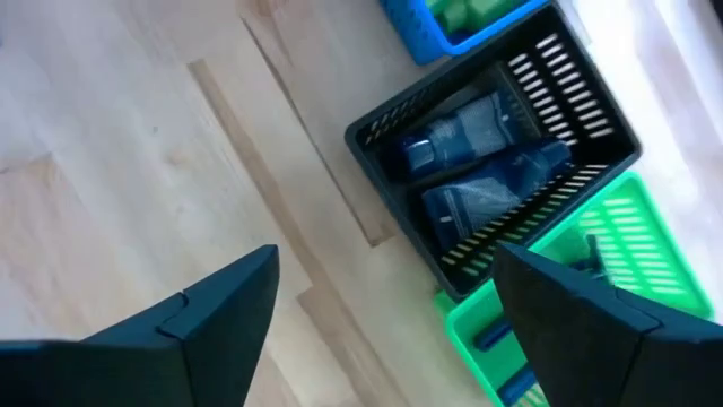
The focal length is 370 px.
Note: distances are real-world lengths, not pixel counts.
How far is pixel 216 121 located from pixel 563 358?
0.21 m

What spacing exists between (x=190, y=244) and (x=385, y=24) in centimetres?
19.0

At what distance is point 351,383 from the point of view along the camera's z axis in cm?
23.7

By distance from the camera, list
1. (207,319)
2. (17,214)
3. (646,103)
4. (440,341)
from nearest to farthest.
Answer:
(207,319) → (17,214) → (440,341) → (646,103)

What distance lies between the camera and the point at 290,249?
23.1 cm

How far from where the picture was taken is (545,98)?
25.5 centimetres

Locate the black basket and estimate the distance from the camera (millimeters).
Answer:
(486, 170), 240 millimeters

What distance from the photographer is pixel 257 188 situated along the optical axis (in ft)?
0.75

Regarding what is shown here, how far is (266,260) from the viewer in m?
0.09

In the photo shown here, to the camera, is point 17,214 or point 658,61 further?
point 658,61

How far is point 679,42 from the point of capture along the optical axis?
30.5cm

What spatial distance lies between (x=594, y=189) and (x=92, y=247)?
0.963ft

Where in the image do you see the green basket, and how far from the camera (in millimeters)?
(548, 320), 82 millimeters

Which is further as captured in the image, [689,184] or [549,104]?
[689,184]

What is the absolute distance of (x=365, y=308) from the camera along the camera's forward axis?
0.788ft

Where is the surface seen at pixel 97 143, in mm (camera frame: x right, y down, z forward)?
(-150, -34, 209)

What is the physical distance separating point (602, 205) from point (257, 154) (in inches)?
9.09

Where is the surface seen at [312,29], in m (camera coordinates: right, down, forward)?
(-0.031, -0.112, 0.238)

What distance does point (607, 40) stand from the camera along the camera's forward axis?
0.29m
